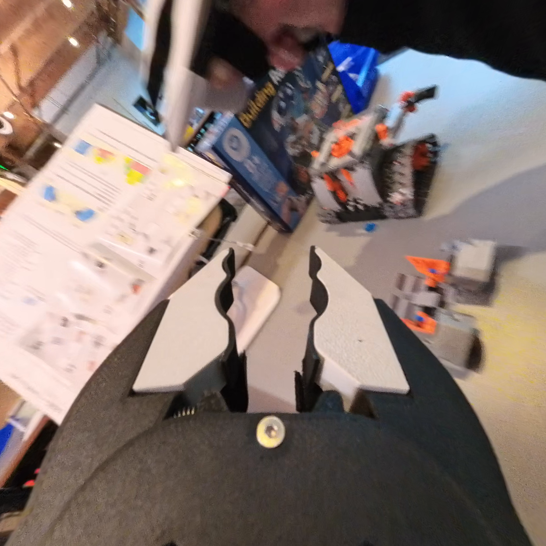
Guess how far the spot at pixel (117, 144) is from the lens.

The spot at pixel (117, 144) has a depth from the camera of 392 mm.

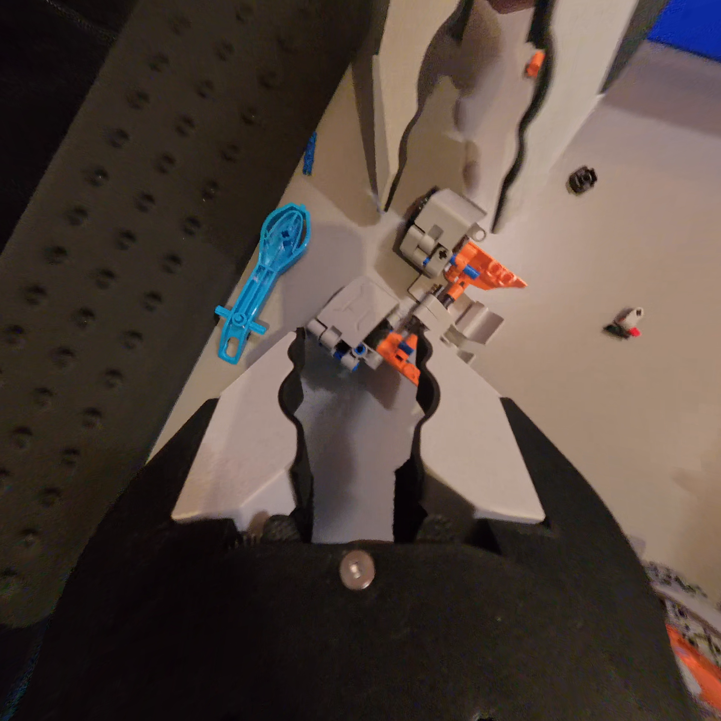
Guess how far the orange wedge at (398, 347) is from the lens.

The orange wedge at (398, 347) has a depth from the camera of 159 mm.

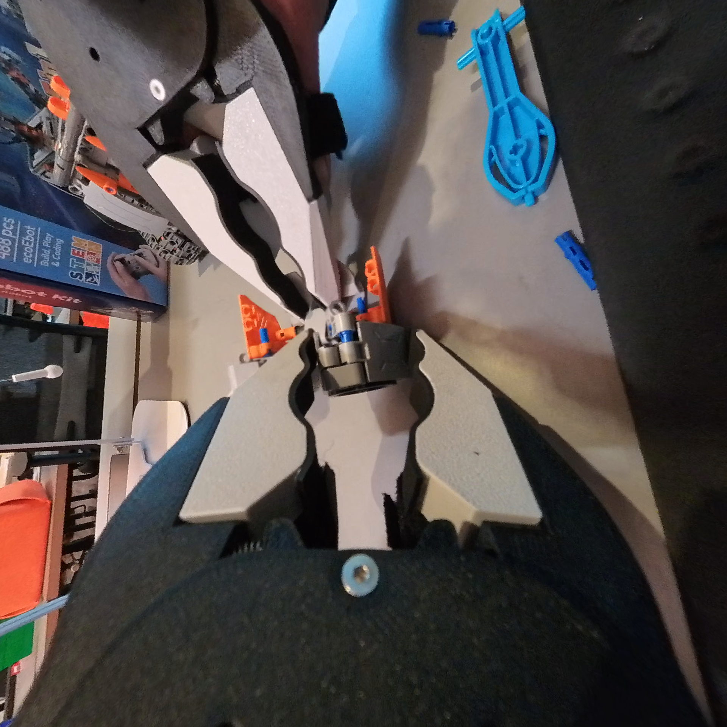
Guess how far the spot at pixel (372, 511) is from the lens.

The spot at pixel (372, 511) has a depth from the camera of 161 mm.

